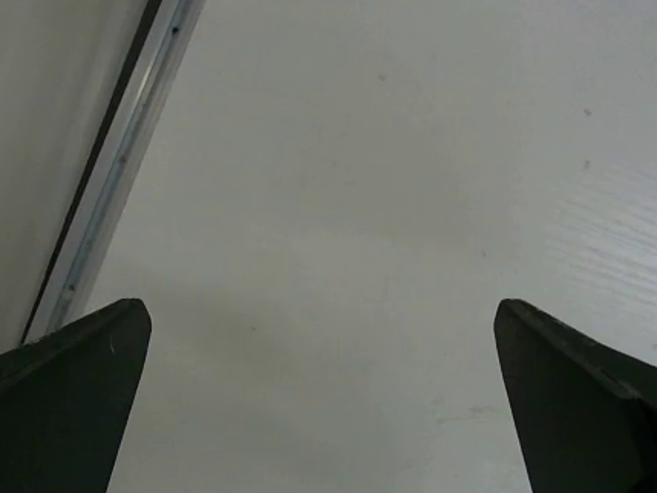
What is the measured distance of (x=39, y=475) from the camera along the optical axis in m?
0.10

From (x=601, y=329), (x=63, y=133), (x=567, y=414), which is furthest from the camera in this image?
(x=63, y=133)

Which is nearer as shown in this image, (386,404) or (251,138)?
(386,404)

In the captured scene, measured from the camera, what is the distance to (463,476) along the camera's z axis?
27.0 cm

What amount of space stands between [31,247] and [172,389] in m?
0.15

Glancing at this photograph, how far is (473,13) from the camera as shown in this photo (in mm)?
285

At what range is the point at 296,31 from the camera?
11.76 inches

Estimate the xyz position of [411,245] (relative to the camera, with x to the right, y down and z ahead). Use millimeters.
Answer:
(39, 0, 282)

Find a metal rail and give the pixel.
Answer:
[127,132]

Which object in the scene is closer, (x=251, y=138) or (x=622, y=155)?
(x=622, y=155)

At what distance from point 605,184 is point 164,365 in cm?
22.7

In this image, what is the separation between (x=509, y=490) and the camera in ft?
0.88

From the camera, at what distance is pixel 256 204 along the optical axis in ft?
0.97

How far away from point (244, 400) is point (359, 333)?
65 mm

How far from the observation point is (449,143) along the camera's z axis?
0.926ft

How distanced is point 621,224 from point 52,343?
0.796ft

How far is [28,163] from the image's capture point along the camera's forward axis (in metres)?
0.34

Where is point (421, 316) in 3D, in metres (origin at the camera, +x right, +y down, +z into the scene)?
(0.044, 0.033, 0.278)
